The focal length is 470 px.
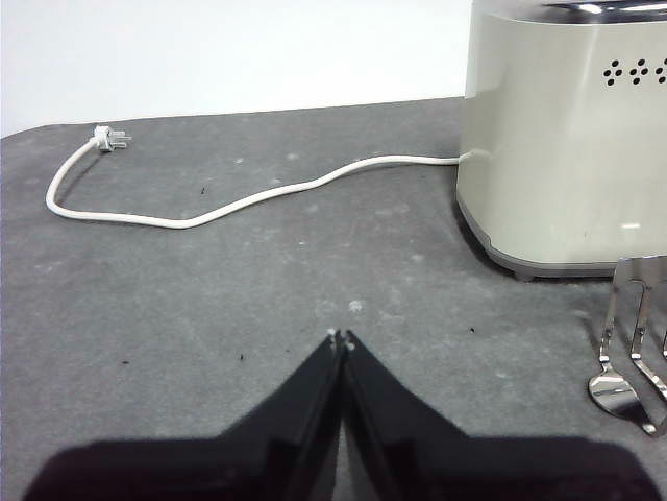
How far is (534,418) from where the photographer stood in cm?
24.7

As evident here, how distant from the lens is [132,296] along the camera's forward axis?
35.4 centimetres

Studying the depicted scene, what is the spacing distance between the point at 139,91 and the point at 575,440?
793 mm

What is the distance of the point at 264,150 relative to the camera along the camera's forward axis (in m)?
0.597

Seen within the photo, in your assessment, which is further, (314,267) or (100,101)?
(100,101)

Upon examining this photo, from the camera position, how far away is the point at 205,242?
0.414 m

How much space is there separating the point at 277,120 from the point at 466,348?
0.510 metres

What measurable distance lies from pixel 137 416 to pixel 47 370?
0.080 metres

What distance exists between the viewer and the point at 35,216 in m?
0.477

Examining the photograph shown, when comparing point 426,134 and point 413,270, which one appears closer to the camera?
point 413,270

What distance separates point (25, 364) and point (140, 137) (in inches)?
17.40

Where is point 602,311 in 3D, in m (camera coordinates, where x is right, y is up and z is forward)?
(0.171, -0.040, 0.312)

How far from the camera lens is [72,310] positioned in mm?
345

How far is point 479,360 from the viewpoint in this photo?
281mm

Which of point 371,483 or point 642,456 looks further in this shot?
point 642,456

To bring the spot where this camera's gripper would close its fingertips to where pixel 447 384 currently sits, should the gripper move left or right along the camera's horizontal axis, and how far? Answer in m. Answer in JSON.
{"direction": "right", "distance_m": 0.060}

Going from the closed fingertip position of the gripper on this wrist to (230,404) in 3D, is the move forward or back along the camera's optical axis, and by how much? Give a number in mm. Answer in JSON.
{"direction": "forward", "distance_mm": 132}

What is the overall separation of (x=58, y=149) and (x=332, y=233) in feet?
1.495

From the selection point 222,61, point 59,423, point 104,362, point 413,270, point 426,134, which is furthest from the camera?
point 222,61

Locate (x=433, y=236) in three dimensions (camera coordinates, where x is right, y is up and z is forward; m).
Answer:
(0.078, 0.012, 0.403)

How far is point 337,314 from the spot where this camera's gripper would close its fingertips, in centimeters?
19.2

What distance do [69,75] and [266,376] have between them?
2.126 feet

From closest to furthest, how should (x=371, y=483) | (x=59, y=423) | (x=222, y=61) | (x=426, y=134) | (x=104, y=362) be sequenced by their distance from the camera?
1. (x=371, y=483)
2. (x=59, y=423)
3. (x=104, y=362)
4. (x=426, y=134)
5. (x=222, y=61)

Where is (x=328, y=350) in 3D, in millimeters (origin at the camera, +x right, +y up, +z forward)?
(-3, -24, 116)

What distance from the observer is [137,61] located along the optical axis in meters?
0.701

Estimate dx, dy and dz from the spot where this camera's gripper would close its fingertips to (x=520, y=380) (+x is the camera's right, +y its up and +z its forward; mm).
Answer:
(101, -46, 135)

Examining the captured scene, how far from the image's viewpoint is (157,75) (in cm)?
71.3
